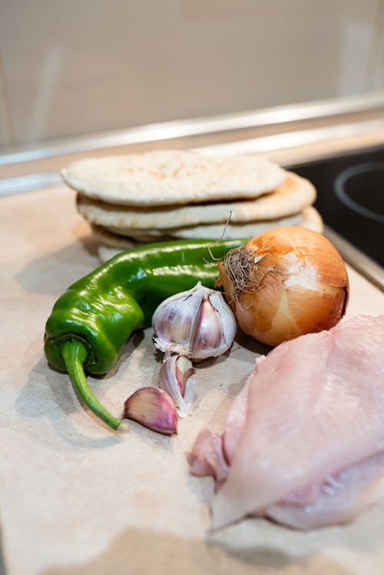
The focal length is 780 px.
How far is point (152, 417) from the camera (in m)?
0.455
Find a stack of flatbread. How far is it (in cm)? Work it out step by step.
Position in the image: (187, 198)
Edge pixels: (78, 196), (313, 198)
Span in pixels = √((313 − 78)² + (198 − 196)²) = 235 px
Actual span ≈ 17.0 cm
Distance = focal length × actual span ÷ span in pixels = 780 × 17.0 ÷ 235 = 56.4 cm
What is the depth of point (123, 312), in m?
0.500
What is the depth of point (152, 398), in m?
0.459
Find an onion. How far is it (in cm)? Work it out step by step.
Position in the image: (285, 284)
Edge pixels: (223, 287), (346, 281)
Span in pixels = √((346 − 223)² + (287 − 281)²) = 123 px
Actual span ≈ 7.7 cm
Distance = focal length × actual span ÷ span in pixels = 780 × 7.7 ÷ 123 = 48.8 cm
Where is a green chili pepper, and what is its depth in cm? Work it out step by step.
Position in the image: (123, 307)
Edge pixels: (55, 367), (243, 239)
Span in pixels = √((243 − 55)² + (367 − 239)²) = 227 px
Actual span ≈ 14.7 cm
Distance = focal length × actual span ÷ span in pixels = 780 × 14.7 ÷ 227 = 50.5 cm
